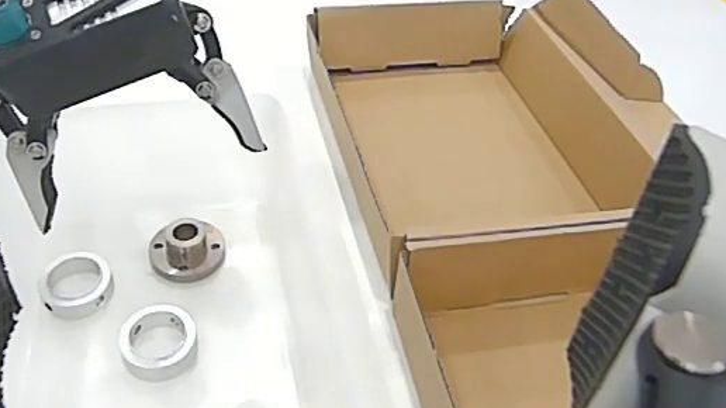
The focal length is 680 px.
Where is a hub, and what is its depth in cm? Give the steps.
Pixel: (189, 251)
Opposite edges: (149, 251), (225, 251)
Size in the image = 225 - 149 = 76 px
Actual size: about 5.6 cm
Depth = focal length * actual size / size in the image = 680 * 5.6 / 76 = 50.1 cm
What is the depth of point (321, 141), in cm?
62.3
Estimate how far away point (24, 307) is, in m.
0.47
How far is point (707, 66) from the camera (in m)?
2.08
